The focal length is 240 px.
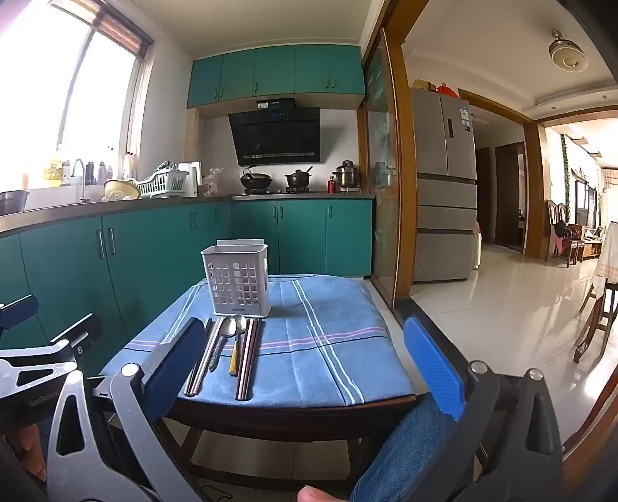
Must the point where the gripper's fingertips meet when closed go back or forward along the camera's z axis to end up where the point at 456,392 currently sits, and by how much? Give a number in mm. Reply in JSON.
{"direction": "back", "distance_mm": 70}

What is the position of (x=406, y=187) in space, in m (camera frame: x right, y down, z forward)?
(0.666, -0.412, 1.432)

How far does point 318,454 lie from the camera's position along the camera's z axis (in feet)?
1.752

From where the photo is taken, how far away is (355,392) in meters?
0.279

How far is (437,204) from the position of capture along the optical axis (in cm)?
185.8

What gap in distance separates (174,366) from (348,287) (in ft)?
2.035

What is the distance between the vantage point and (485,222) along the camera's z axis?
144.06 inches

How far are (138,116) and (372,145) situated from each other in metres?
2.079

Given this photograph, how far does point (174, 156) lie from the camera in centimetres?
186.9

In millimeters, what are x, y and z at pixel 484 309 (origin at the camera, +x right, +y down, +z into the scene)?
(1389, 454, 1425)

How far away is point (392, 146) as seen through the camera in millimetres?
1500

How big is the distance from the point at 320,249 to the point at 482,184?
3.781m

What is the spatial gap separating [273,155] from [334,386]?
94.60 inches

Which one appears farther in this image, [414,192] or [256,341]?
[414,192]

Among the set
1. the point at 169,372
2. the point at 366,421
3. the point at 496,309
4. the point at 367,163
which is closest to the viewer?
the point at 169,372

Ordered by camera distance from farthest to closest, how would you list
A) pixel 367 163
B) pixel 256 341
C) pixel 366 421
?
pixel 367 163 → pixel 256 341 → pixel 366 421

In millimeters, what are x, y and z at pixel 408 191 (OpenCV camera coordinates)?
(683, -392, 1441)

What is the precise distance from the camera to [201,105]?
1933 mm

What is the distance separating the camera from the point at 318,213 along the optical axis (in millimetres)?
2066

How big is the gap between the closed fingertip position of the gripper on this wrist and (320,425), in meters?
0.246

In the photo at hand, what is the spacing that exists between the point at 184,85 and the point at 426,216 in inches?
105.62

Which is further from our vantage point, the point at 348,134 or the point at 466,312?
the point at 348,134

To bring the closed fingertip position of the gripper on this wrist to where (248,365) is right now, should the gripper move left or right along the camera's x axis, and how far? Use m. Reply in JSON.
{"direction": "left", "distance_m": 0.091}

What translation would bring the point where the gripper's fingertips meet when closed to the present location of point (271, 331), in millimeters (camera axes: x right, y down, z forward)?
(-68, 126, 329)

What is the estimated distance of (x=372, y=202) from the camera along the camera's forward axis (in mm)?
2036

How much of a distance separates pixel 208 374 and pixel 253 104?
8.162ft

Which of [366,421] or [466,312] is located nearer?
[366,421]
